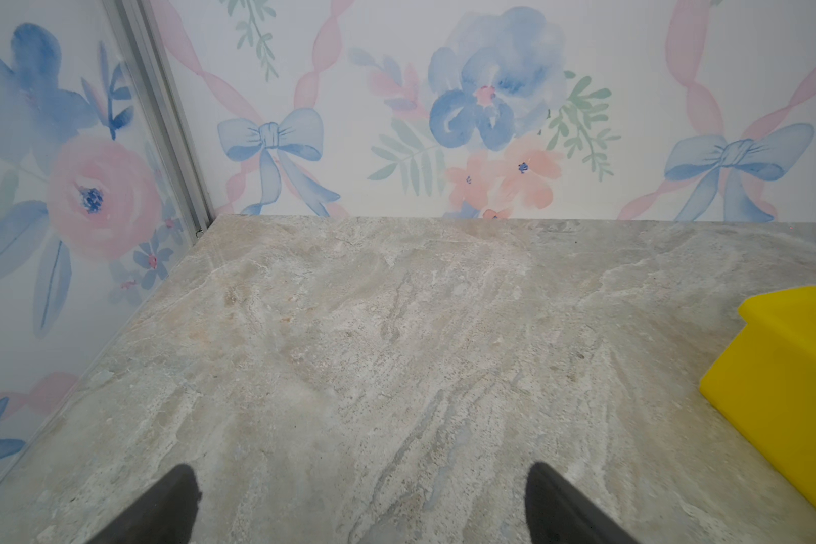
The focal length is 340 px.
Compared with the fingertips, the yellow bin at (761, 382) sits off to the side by 0.26 m right.
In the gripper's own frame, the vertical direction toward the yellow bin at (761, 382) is down.
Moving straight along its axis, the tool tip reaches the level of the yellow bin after 0.10 m.
